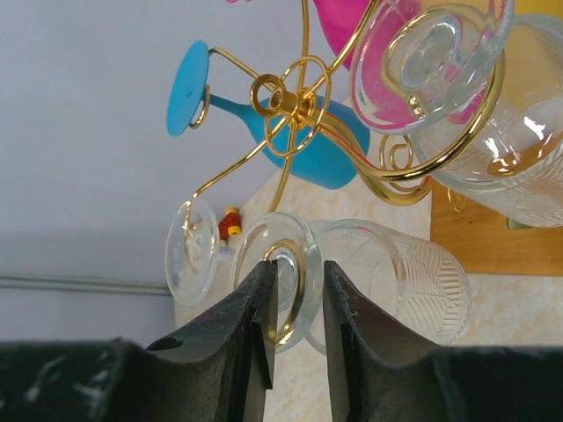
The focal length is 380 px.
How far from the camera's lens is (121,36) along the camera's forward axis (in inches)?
20.57

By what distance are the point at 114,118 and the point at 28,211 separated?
0.308 meters

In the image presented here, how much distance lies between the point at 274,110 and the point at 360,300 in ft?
0.435

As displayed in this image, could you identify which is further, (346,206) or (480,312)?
(346,206)

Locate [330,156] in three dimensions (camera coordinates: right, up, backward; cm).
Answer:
(4.4, 4.9, -34.0)

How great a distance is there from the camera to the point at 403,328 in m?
0.079

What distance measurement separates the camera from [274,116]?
0.208 meters

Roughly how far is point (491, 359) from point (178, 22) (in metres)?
0.574

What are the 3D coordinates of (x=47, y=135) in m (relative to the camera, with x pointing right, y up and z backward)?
(-0.375, 0.121, -0.635)

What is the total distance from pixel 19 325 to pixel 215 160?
61.0 cm

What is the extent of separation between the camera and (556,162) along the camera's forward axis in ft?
0.430

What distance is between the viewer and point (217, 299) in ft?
2.902

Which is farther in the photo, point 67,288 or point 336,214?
point 67,288

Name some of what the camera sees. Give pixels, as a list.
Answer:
- clear ribbed wine glass (402, 282)

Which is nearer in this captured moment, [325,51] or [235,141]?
[325,51]

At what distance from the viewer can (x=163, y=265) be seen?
3.447 feet

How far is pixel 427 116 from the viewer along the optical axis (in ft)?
0.350

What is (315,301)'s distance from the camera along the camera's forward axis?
0.452 feet
